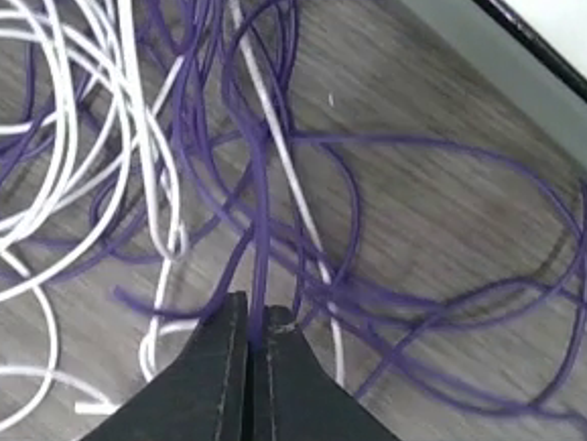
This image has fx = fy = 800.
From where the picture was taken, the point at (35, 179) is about 210mm away.
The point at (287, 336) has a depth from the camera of 120mm.
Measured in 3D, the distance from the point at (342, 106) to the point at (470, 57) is 66mm.
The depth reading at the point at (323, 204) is 205mm.
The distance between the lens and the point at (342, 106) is 206mm.
